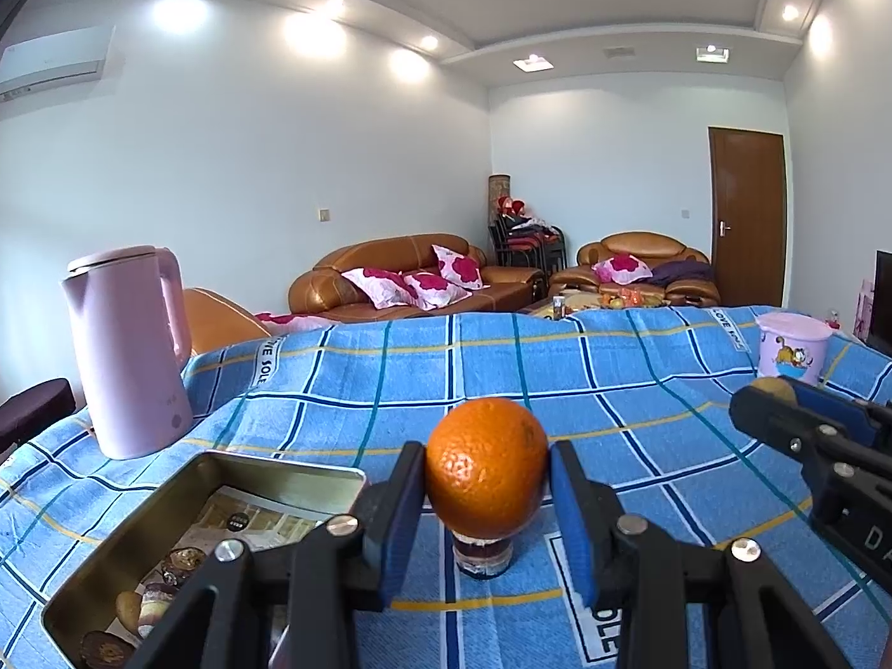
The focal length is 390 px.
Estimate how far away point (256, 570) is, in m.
0.06
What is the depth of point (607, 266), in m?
3.35
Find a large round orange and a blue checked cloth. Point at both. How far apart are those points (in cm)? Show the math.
Large round orange: pixel (486, 458), depth: about 10.6 cm
Blue checked cloth: pixel (461, 659), depth: about 13.9 cm
Gap in the image plane: about 11.4 cm
Depth gap = 13.9 - 10.6 = 3.3 cm
Straight-line distance = sqrt(gap in the image plane^2 + depth gap^2) = sqrt(11.4^2 + 3.3^2) = 11.9 cm
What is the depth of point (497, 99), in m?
4.12
